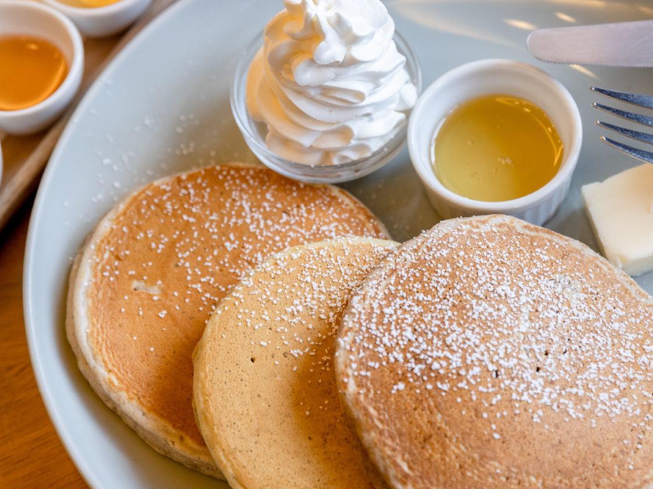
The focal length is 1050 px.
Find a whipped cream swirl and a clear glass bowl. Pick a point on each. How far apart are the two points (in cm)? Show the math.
Whipped cream swirl: at (330, 77), depth ≈ 36.1 cm
Clear glass bowl: at (300, 168), depth ≈ 38.8 cm
Offset across the image ≈ 3.2 cm
Depth offset = 38.8 - 36.1 = 2.7 cm
Total distance = √(offset across the image² + depth offset²) = √(3.2² + 2.7²) = 4.2 cm
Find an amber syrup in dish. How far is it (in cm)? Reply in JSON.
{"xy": [497, 149], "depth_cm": 38.7}
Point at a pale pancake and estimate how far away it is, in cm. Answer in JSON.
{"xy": [295, 403], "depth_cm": 33.9}
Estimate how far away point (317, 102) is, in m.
0.371
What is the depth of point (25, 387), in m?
0.390
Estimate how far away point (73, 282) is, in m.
0.381
